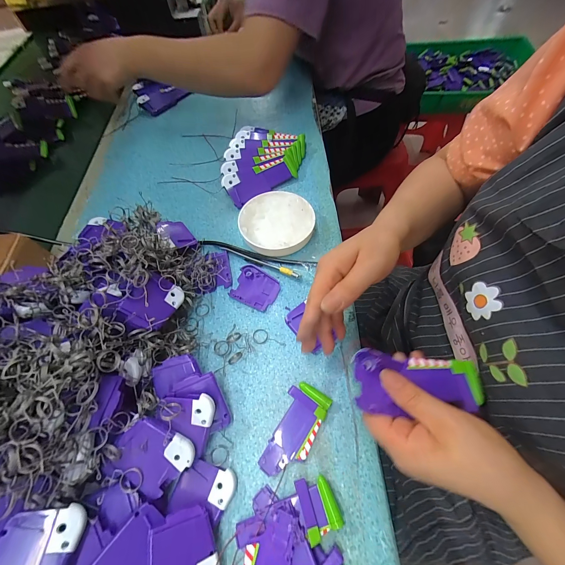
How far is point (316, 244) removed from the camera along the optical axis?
38.0 cm

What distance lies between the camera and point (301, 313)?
32.7 cm

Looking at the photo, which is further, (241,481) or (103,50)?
(103,50)

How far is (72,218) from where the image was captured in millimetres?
452

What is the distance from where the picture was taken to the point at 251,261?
1.202ft

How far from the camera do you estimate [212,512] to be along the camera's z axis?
23.7cm

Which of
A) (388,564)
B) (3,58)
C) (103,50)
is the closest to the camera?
(388,564)

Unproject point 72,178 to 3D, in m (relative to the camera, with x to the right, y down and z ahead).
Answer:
(-0.490, -0.243, 0.619)

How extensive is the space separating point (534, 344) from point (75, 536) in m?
0.38

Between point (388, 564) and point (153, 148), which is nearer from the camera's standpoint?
point (388, 564)

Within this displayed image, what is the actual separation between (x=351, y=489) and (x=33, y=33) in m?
1.42

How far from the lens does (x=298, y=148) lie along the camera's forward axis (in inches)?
17.87

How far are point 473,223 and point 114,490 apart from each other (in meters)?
0.41

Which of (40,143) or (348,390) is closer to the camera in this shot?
(348,390)

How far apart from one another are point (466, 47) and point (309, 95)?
0.97 metres

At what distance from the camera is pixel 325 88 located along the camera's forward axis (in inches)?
23.61

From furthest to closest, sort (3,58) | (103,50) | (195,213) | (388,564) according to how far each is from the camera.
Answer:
(3,58) > (103,50) > (195,213) > (388,564)

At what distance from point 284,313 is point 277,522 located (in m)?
0.20

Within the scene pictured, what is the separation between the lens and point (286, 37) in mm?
449

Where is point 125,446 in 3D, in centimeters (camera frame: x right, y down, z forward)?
(-13.9, 14.5, 23.5)

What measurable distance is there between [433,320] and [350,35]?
562 millimetres

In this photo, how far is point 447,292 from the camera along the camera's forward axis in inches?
11.71

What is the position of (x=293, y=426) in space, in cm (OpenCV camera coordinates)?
(1.1, 14.5, 26.9)
